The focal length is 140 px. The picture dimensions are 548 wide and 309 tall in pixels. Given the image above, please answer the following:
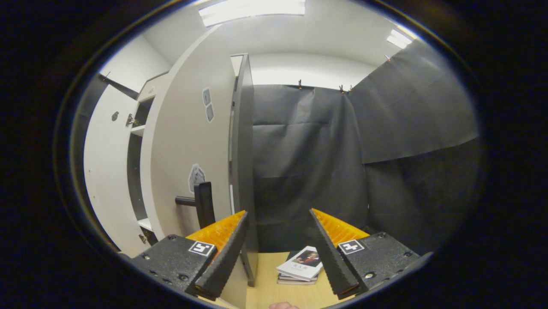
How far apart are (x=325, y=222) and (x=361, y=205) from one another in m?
0.949

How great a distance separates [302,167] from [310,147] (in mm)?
150

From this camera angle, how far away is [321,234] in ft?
0.303

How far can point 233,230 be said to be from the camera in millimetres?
100

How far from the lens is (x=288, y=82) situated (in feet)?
3.098

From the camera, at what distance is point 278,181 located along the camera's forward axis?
0.816 metres

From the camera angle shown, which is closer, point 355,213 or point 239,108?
point 239,108

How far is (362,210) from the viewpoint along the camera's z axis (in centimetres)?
78.6

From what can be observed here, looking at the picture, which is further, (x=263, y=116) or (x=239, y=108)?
(x=263, y=116)

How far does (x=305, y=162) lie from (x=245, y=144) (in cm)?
50.7

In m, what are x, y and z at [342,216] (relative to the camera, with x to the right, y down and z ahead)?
(0.477, 0.466, 0.808)

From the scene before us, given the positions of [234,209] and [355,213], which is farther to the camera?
[355,213]

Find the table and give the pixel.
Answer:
[265,283]

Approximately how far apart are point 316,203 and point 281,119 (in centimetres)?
66.4

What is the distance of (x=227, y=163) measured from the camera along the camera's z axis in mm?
308

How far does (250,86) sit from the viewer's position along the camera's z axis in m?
0.497

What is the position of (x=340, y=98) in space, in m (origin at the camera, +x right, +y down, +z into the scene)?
(0.520, -0.531, 0.912)

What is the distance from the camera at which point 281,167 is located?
0.817 metres
